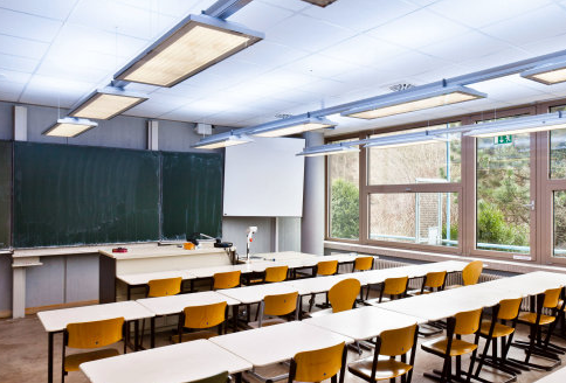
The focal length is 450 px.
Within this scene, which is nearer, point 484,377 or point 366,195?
point 484,377

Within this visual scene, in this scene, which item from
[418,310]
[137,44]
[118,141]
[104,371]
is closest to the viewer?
[104,371]

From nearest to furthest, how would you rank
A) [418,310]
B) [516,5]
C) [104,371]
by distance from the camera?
[104,371] < [516,5] < [418,310]

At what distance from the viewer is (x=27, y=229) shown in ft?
23.1

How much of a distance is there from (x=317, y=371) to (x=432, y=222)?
549cm

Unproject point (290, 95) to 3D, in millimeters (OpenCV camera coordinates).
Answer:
(126, -1309, 6180)

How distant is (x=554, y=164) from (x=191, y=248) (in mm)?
5150

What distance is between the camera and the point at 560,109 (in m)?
5.73

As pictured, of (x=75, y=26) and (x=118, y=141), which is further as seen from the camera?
(x=118, y=141)

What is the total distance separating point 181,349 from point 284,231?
6.43m

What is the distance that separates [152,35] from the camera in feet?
13.7

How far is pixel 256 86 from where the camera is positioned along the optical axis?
5825mm

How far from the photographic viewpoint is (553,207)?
5.83m

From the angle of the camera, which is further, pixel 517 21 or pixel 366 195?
pixel 366 195

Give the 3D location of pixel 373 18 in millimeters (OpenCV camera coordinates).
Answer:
(713, -1350, 3460)

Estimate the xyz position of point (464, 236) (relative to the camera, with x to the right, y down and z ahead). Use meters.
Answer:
(2.89, 0.72, 6.84)

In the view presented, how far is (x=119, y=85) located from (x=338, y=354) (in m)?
3.20

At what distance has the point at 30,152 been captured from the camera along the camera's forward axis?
7.09m

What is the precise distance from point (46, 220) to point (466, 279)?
19.9 feet

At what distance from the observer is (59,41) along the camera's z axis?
440cm

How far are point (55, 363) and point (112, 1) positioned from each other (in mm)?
3527

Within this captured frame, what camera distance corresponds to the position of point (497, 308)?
148 inches

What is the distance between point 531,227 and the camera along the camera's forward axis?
19.7ft
